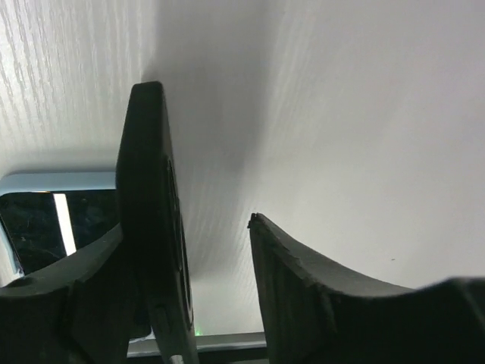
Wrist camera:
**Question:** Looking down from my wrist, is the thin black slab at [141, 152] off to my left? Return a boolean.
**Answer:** True

